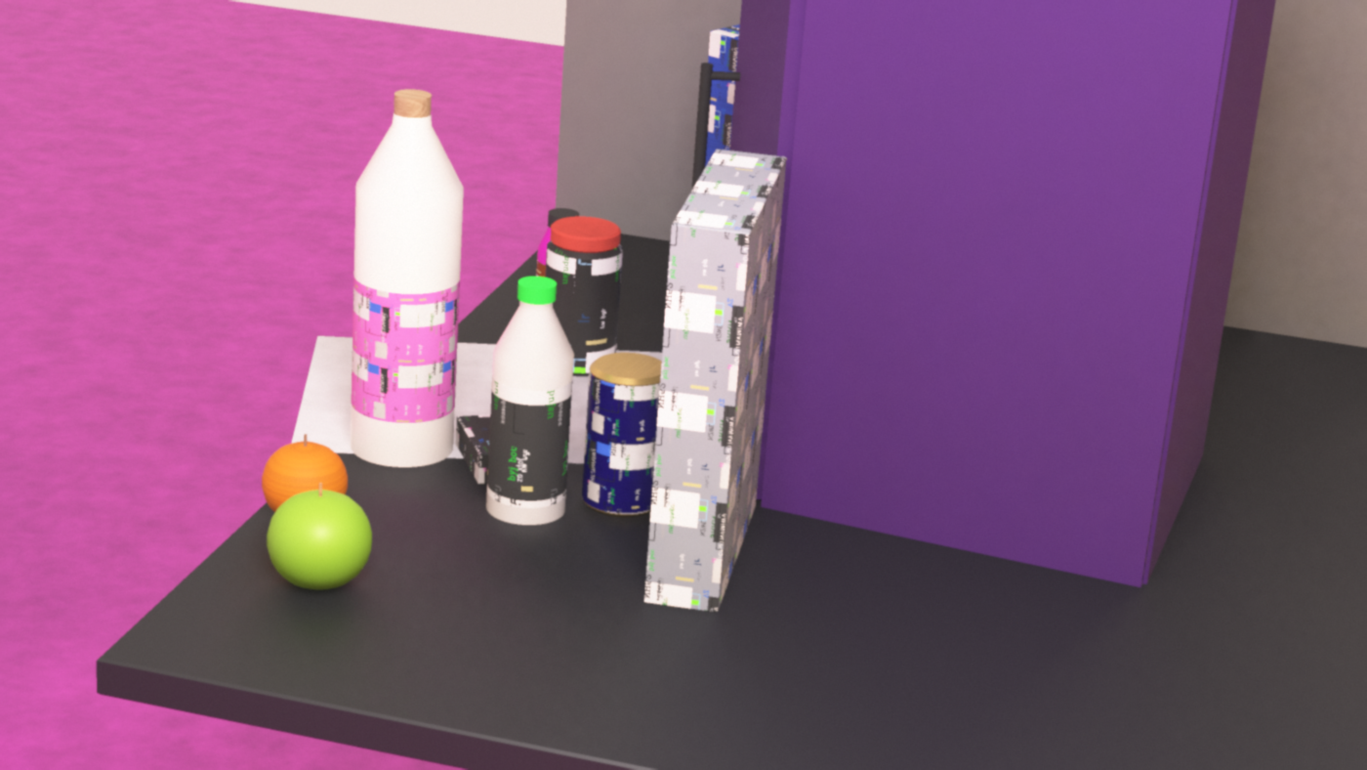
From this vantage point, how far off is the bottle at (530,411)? 1.96 m
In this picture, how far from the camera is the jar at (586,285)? 2.27 m
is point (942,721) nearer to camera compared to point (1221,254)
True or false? True
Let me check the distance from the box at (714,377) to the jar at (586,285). 0.48 m
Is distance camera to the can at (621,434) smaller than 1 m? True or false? False
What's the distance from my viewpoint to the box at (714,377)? 1.81 m
